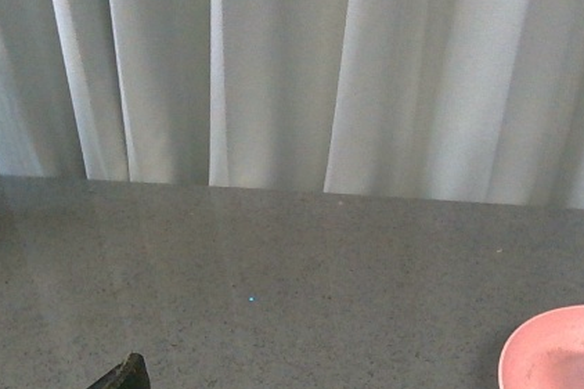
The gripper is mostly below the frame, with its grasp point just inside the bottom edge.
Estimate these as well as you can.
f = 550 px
Left/right offset of the plate seen at (547, 357) with respect to the end effector (inches)? Return JSON. Count left as positive. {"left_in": -7.2}
Along the approach direction, how far is the plate seen at (547, 357) past the fingertips (inches)? Return JSON. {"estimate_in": 10.8}
